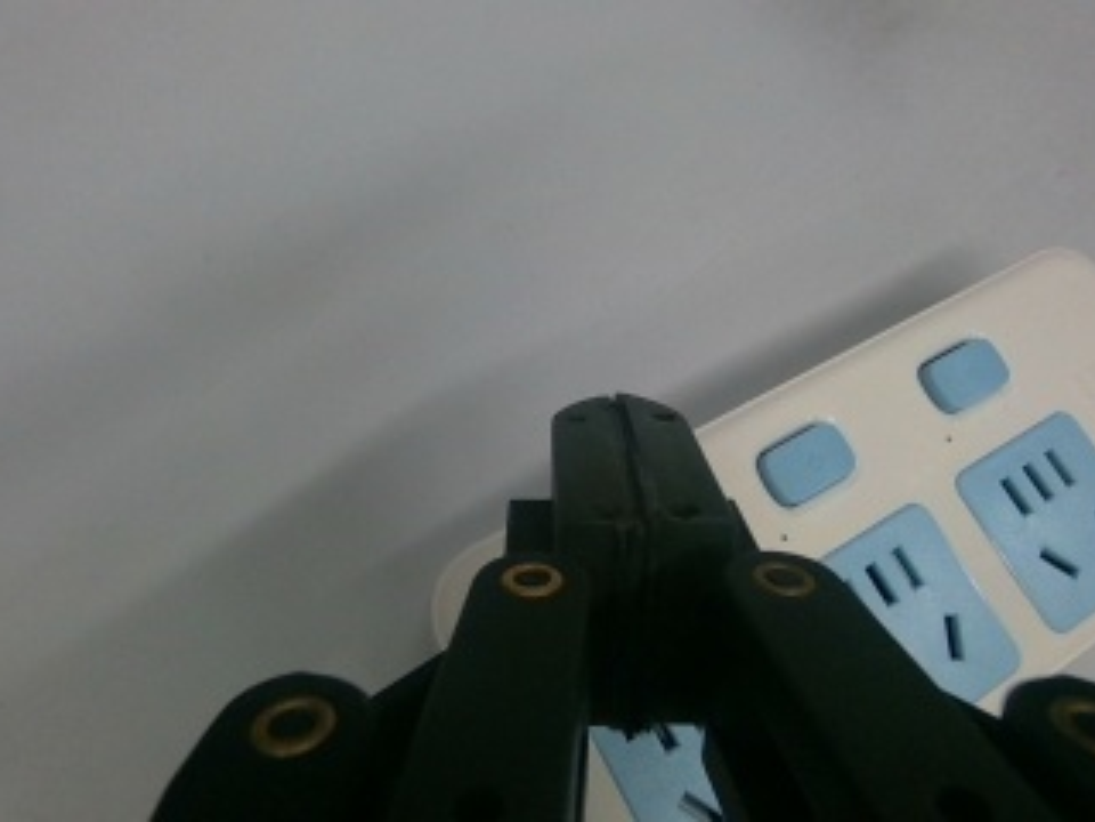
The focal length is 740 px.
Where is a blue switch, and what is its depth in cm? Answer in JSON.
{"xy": [963, 375], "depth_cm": 14.9}
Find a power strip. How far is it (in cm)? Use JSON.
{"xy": [994, 464], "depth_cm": 14.5}
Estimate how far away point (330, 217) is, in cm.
17.3
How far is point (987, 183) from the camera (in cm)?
20.6
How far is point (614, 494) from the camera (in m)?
0.086
